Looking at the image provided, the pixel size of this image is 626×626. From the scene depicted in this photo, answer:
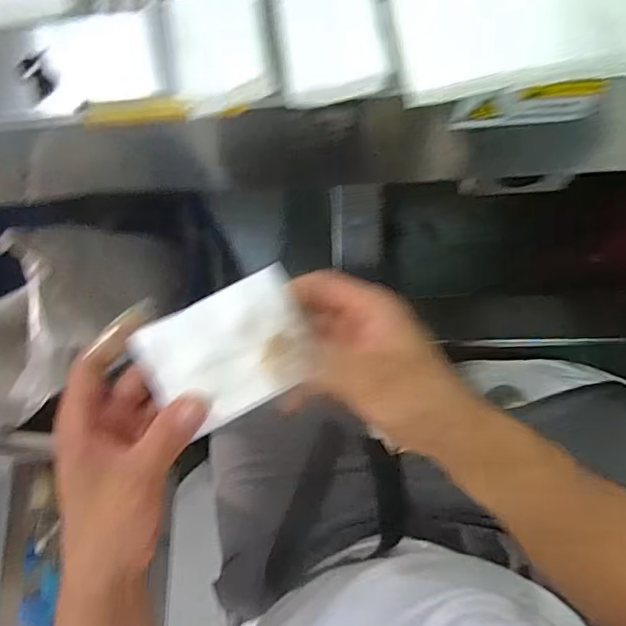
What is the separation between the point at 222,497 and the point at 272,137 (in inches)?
37.17

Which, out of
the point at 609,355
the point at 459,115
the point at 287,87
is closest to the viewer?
the point at 287,87

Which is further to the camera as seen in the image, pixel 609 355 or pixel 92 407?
pixel 609 355

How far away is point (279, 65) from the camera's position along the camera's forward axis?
1.405ft

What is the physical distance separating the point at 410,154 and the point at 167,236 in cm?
62.4

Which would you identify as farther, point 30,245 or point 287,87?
point 30,245

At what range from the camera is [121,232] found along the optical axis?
0.848 m

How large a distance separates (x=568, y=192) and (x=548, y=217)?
69mm

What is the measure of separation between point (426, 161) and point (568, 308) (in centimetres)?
54.2

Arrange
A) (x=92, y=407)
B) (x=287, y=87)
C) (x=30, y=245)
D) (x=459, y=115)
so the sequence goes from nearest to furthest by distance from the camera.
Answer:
(x=92, y=407) → (x=287, y=87) → (x=459, y=115) → (x=30, y=245)

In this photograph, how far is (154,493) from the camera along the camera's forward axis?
282 millimetres

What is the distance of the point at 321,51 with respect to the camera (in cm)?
42.8

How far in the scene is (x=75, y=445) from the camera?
281 mm

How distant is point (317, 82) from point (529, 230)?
3.654 feet

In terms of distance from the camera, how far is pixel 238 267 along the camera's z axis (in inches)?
52.81

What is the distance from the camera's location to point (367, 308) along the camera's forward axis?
33.0cm

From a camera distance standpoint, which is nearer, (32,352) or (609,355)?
(32,352)

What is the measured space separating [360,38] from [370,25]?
0.013m

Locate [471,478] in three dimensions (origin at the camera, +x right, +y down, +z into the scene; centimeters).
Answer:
(10.2, 11.1, 34.6)

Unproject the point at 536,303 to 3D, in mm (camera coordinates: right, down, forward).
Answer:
(572, -14, 1445)

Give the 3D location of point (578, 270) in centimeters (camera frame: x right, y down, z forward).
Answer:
(63.0, -9.3, 136.3)

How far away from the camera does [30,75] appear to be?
16.60 inches

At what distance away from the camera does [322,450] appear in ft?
2.039
